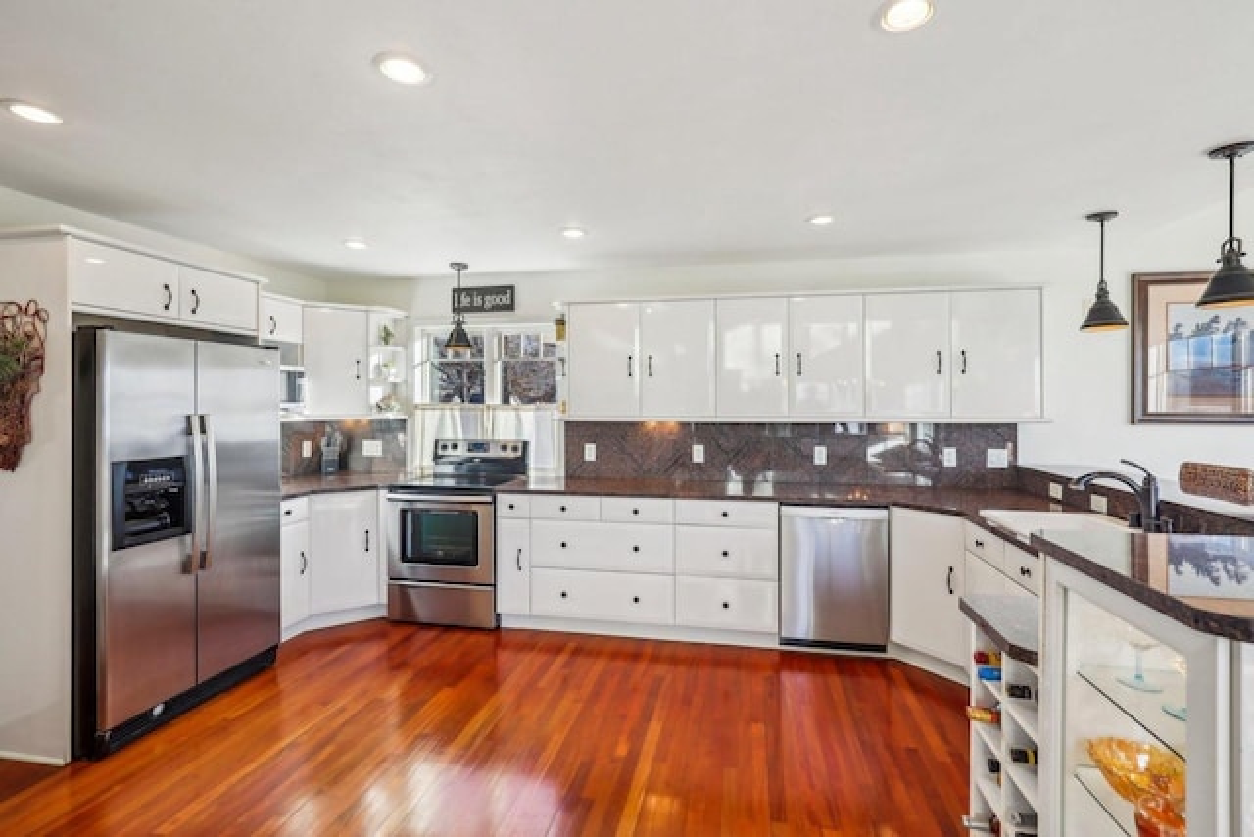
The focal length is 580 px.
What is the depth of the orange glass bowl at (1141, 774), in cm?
108.1
